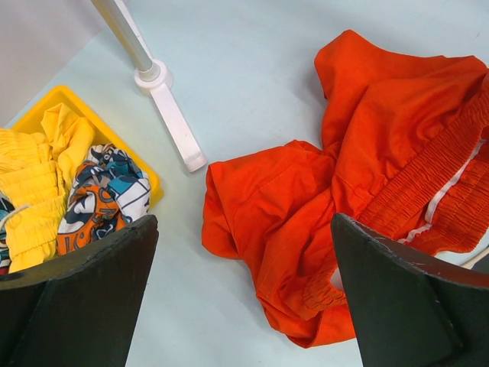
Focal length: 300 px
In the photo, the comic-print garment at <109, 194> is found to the left of the gripper.
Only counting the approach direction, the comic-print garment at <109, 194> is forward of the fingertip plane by 133 mm.
